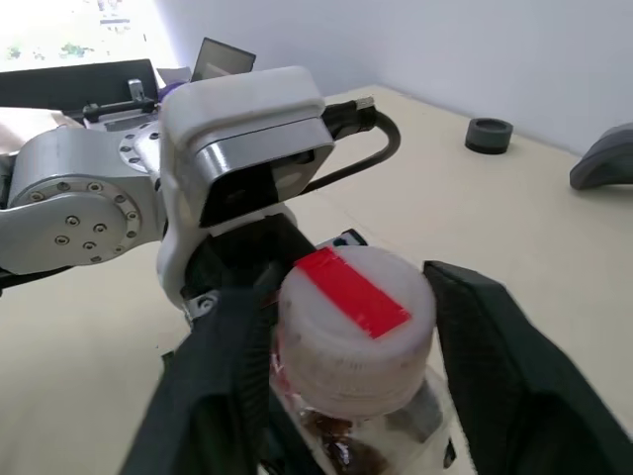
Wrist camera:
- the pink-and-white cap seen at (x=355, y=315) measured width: 36 mm
